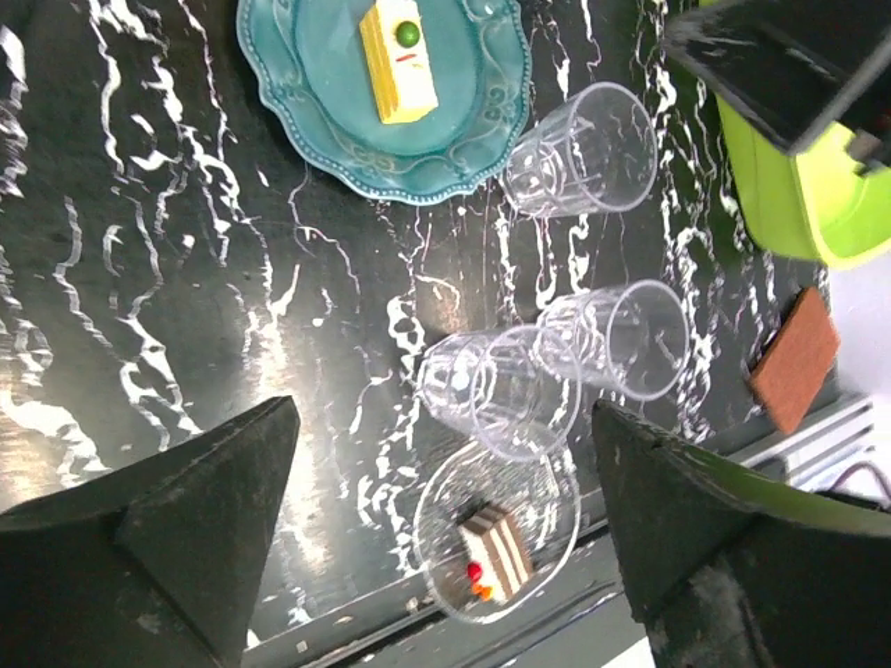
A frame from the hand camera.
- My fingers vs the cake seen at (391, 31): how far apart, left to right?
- left by 33 millimeters
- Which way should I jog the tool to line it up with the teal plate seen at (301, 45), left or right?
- left
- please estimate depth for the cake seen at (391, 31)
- approximately 324 millimeters
